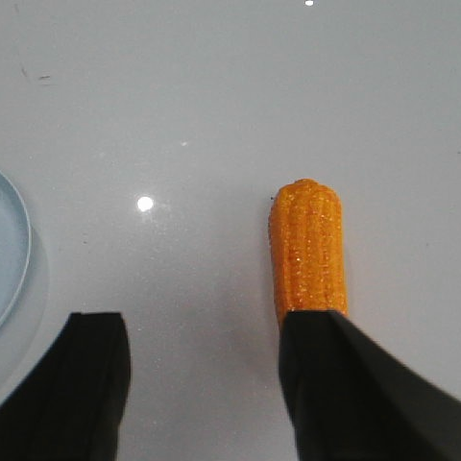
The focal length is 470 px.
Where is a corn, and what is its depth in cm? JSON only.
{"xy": [305, 235], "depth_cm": 29.2}
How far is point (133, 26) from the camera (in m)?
0.459
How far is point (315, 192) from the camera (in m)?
0.305
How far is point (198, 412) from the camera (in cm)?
28.7
